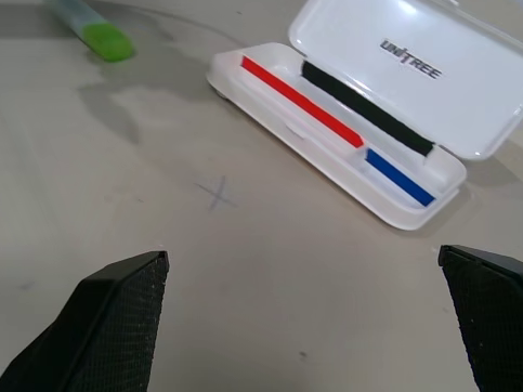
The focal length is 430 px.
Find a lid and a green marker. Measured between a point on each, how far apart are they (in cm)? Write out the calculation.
Lid: pixel (452, 76), depth ~ 32.9 cm
Green marker: pixel (88, 24), depth ~ 33.8 cm
Gap across the image ~ 29.0 cm
Depth gap = 33.8 - 32.9 = 0.9 cm
Distance = sqrt(gap across the image**2 + depth gap**2) = sqrt(29.0**2 + 0.9**2) = 29.0 cm
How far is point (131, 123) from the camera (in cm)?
29.4
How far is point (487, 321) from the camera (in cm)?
8.1
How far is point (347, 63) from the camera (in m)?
0.363
